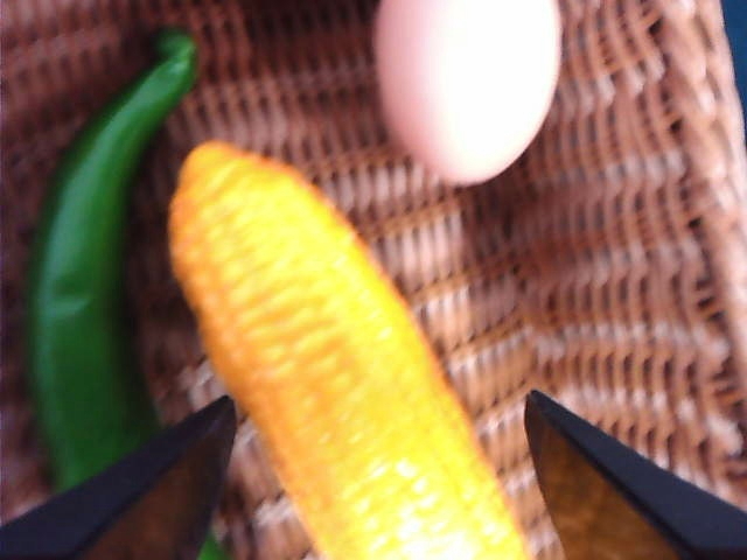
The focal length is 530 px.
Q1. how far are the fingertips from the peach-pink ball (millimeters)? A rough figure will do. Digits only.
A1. 77

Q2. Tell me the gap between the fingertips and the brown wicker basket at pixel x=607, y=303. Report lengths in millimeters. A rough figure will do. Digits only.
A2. 68

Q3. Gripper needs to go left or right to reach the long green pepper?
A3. left

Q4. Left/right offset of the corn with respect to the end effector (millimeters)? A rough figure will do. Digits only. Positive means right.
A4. -10

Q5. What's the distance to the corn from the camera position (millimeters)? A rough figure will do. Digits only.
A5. 112

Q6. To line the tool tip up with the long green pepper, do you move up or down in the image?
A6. up

